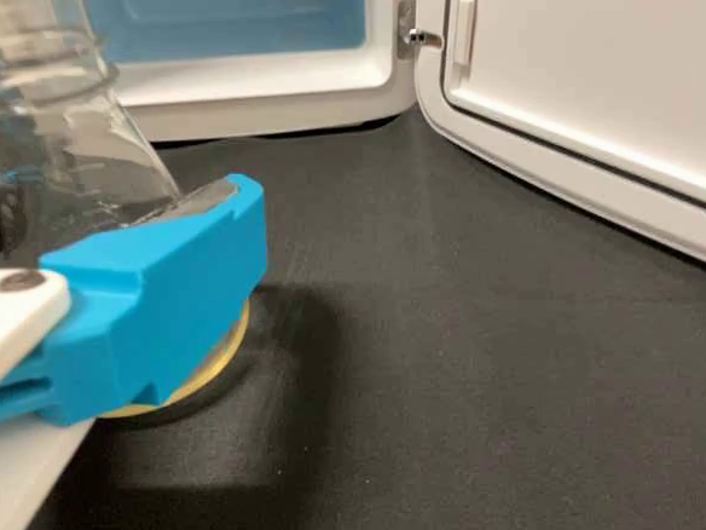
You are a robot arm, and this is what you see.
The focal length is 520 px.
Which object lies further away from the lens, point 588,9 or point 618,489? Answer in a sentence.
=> Point 588,9, it's more distant.
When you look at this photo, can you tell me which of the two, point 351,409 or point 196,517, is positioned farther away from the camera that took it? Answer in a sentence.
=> That would be point 351,409.
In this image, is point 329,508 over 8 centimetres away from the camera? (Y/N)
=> Y
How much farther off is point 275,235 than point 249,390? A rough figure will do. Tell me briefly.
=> Something like 7 centimetres.
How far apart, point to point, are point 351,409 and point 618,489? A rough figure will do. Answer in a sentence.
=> That's roughly 8 centimetres.
